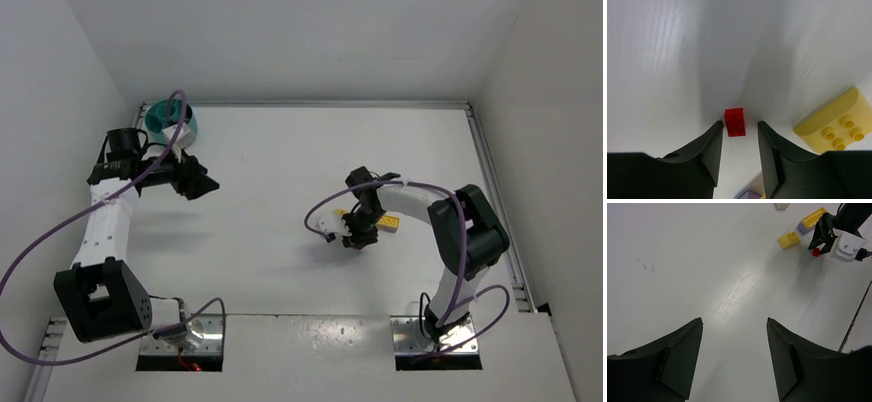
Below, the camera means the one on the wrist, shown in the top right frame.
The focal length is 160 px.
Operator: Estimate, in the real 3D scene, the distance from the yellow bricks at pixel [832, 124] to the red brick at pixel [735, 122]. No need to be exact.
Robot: Estimated: 8 centimetres.
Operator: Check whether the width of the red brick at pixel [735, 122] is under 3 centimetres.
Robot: Yep
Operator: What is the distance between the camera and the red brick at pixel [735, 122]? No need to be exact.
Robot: 14 centimetres, roughly.
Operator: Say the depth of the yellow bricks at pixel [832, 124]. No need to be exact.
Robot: It's roughly 13 centimetres from the lens.
